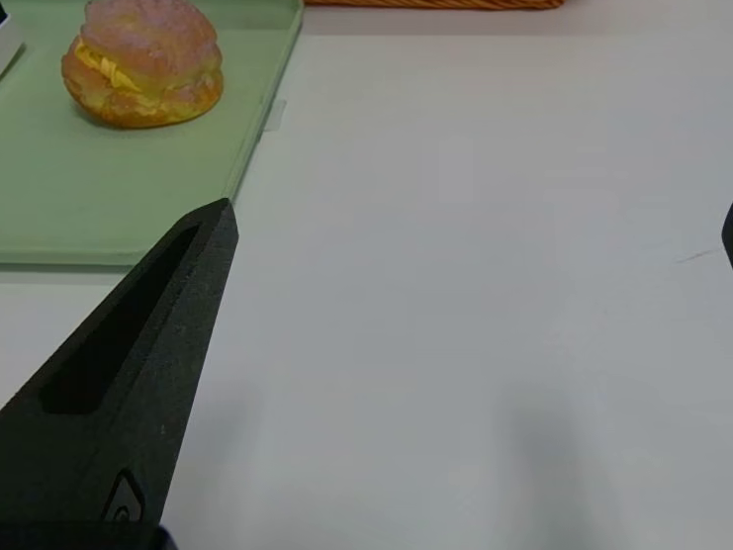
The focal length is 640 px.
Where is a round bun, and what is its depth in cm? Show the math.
Position in the image: (142, 75)
Edges: (63, 75), (215, 40)
Size in the image = √((215 − 63)² + (75 − 40)²) = 156 px
Physical size ≈ 7.8 cm
Distance from the camera = focal length × physical size ÷ size in the image = 640 × 7.8 ÷ 156 = 32.0 cm
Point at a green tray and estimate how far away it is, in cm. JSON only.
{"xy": [33, 186], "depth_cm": 30.1}
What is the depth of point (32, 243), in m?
0.272
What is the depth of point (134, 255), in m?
0.259
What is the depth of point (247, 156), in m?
0.312
